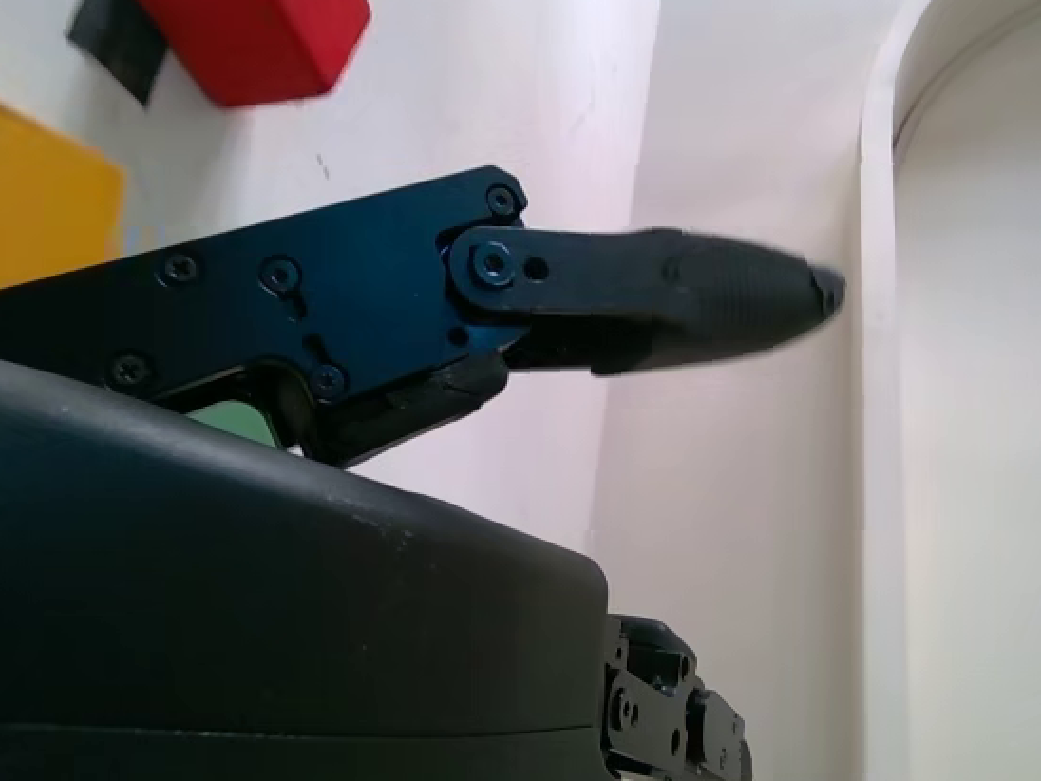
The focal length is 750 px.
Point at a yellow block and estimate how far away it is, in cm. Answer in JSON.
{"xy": [21, 206], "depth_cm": 15.0}
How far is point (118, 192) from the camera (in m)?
0.17
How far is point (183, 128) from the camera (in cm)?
24.0
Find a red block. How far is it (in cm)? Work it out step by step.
Position in the image: (257, 2)
Endpoints: (151, 14), (369, 14)
Size in the image = 369 - 151 = 218 px
Actual size ≈ 6.6 cm
Depth = focal length * actual size / size in the image = 750 * 6.6 / 218 = 22.7 cm
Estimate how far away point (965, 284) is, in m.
0.71
